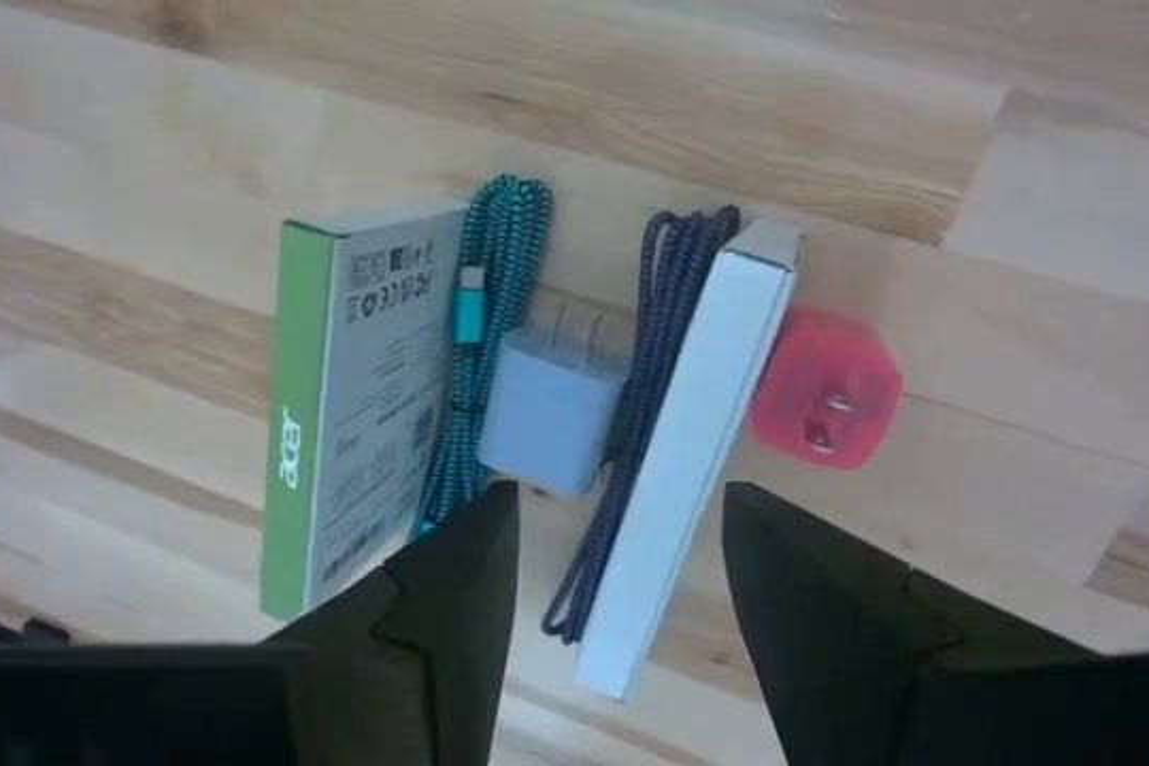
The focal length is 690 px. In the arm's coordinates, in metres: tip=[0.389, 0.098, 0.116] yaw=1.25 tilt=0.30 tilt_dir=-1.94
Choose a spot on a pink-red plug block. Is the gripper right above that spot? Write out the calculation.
Pink-red plug block: pixel (826, 394)
Where the gripper would land: (666, 408)
Offset right in the picture ≈ 0.036 m
Offset up in the picture ≈ -0.008 m (as if seen from straight overhead; perspective puts the point's pixel above the landing spot)
Picture right, in the arm's axes = (cos(yaw), sin(yaw)) = (cos(1.25), sin(1.25)) = (0.315, 0.949)
Picture up, in the arm's axes = (-sin(yaw), cos(yaw)) = (-0.949, 0.315)
Move = offset right × picture right + offset up × picture up = 0.036 × (0.315, 0.949) + (-0.008) × (-0.949, 0.315) = (0.019, 0.032) m
Goal = tip + move = (0.389, 0.098) + (0.019, 0.032) = (0.408, 0.130) m
Distance to move = √(0.019² + 0.032²) = 0.037 m
Lined up (within 0.02 m)? 0.037 ≥ 0.02, so no
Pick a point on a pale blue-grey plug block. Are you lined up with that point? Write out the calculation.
Pale blue-grey plug block: pixel (552, 415)
Where the gripper would land: (666, 408)
Offset right in the picture ≈ -0.043 m
Offset up in the picture ≈ -0.028 m
Picture right, in the arm's axes = (cos(yaw), sin(yaw)) = (cos(1.25), sin(1.25)) = (0.315, 0.949)
Picture up, in the arm's axes = (-sin(yaw), cos(yaw)) = (-0.949, 0.315)
Move = offset right × picture right + offset up × picture up = -0.043 × (0.315, 0.949) + (-0.028) × (-0.949, 0.315) = (0.013, -0.050) m
Goal = tip + move = (0.389, 0.098) + (0.013, -0.050) = (0.402, 0.048) m
Distance to move = √(0.013² + (-0.050)²) = 0.052 m
Lined up (within 0.02 m)? 0.052 ≥ 0.02, so no
